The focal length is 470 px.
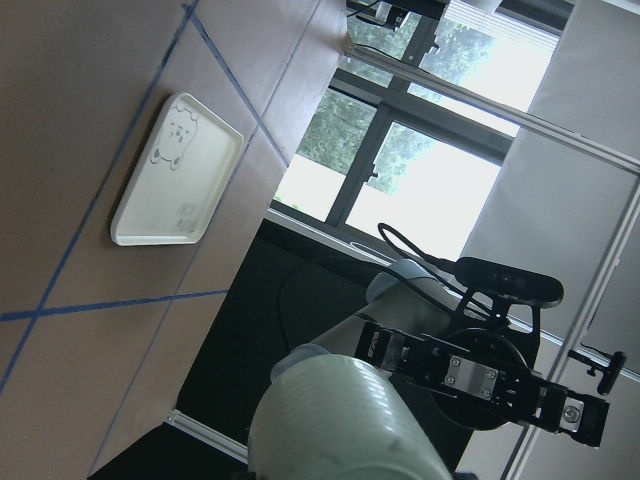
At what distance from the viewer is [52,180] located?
461mm

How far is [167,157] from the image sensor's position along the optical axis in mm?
654

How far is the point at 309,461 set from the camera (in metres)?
0.128

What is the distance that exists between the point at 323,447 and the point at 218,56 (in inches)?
25.50

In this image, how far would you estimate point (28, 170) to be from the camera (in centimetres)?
42.4

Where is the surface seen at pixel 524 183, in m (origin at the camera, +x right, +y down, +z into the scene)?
(1.071, -0.312, 2.442)

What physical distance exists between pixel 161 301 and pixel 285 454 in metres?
0.799

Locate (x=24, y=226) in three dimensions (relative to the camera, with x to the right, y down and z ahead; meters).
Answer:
(-0.288, -0.016, 0.451)

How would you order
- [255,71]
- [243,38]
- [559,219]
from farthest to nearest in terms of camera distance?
[559,219] > [255,71] > [243,38]

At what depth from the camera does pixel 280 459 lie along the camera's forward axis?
5.32 inches

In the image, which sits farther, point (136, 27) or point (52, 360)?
point (52, 360)

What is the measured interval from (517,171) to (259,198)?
174.6cm

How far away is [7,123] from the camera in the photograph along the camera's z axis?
0.381 metres

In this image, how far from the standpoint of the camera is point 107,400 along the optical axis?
2.762 ft

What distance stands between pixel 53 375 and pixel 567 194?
2.465m

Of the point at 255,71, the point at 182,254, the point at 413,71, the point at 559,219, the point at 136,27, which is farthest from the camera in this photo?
the point at 559,219

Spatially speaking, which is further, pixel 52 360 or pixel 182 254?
pixel 182 254

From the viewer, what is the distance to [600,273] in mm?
1235

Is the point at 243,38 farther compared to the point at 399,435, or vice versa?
the point at 243,38

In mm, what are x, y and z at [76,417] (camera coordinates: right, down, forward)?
(-392, 281, 746)

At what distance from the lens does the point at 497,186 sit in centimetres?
246.1

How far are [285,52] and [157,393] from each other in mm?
822

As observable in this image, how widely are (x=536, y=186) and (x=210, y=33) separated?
221.7cm
